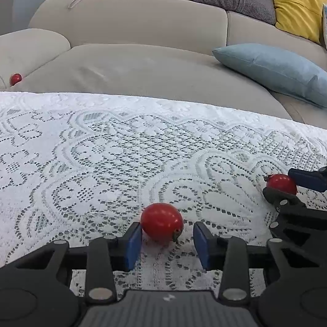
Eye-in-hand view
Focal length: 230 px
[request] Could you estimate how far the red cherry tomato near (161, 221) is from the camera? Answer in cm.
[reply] Estimated at 14.9 centimetres.
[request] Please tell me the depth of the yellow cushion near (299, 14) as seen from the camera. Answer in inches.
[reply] Approximately 37.3 inches.
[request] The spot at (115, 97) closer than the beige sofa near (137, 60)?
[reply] Yes.
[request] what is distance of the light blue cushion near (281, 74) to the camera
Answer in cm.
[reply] Close to 59.0 centimetres.
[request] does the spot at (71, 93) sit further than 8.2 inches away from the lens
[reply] Yes.
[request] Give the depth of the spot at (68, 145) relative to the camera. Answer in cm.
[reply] The spot at (68, 145) sits about 24.9 centimetres away.
